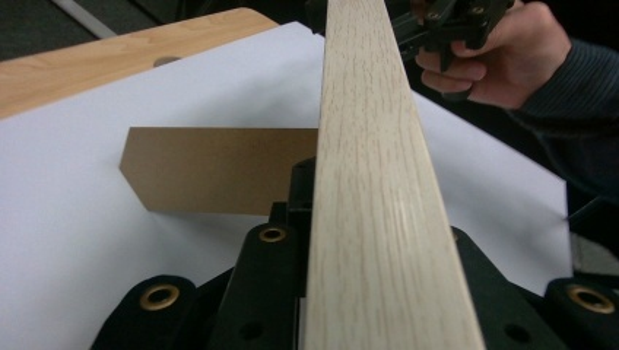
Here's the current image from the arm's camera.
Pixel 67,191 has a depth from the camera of 22.7 cm.
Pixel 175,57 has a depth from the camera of 40.4 cm.
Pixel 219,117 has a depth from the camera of 32.9 cm.
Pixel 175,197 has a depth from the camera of 22.7 cm.
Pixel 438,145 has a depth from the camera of 43.1 cm.
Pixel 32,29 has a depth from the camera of 122.2 cm.
